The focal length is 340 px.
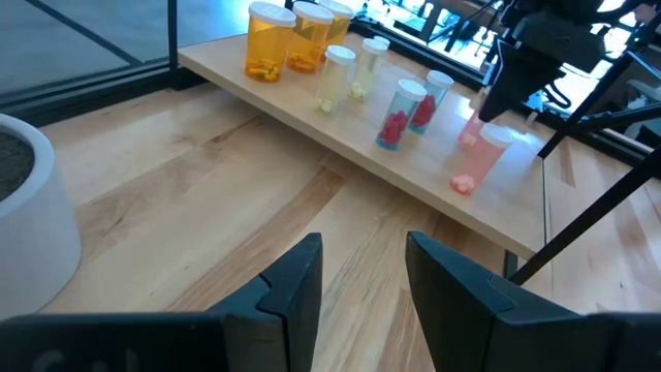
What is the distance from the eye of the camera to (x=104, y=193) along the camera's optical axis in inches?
9.28

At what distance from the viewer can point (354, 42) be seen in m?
0.647

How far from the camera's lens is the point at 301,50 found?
1.205ft

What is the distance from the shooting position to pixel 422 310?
9.3cm

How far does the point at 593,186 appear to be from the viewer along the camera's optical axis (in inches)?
19.14

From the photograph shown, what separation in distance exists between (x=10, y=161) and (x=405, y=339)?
24.9 centimetres

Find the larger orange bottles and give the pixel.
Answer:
(291, 38)

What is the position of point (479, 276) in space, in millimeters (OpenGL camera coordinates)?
(32, -19, -73)

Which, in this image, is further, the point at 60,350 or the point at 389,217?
the point at 389,217

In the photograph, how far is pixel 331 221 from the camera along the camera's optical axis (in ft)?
0.921

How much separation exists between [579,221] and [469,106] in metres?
0.257

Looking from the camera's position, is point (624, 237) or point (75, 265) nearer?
point (75, 265)

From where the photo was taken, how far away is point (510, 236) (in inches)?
10.63

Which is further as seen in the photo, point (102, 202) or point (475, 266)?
point (102, 202)

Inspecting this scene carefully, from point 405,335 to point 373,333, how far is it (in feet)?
0.076

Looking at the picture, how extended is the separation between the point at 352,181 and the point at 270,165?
81 mm

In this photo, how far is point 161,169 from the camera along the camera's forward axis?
0.268 meters

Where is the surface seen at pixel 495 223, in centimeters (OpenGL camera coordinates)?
(13.4, -2.9, -27.7)
